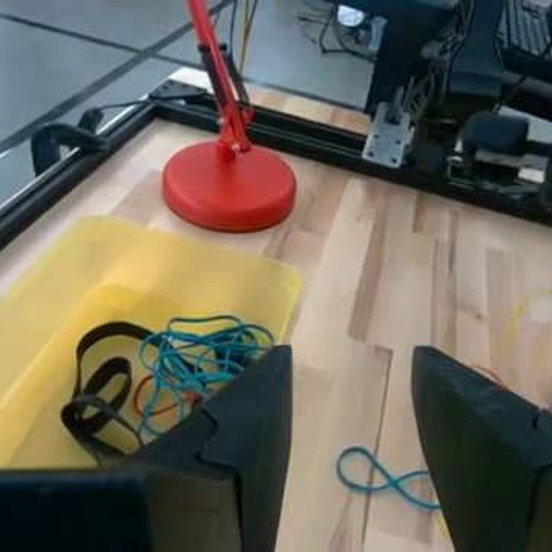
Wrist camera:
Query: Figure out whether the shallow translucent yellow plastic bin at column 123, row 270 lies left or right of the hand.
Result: Left, judging by the image.
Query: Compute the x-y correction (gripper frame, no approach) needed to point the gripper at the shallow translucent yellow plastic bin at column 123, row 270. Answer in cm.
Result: The gripper should go 17.3 centimetres left and 8.3 centimetres down.
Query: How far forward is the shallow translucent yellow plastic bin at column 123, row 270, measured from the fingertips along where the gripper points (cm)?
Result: Estimated 31.1 centimetres.
